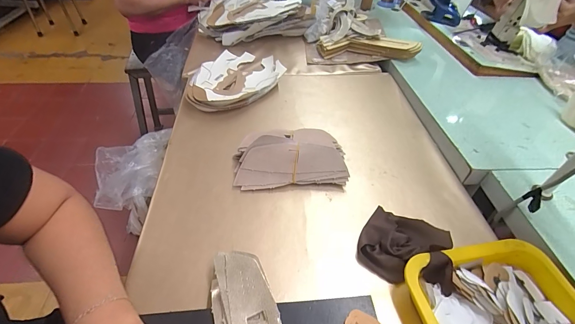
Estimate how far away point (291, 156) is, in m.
0.459
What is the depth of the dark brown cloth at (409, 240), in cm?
40.3
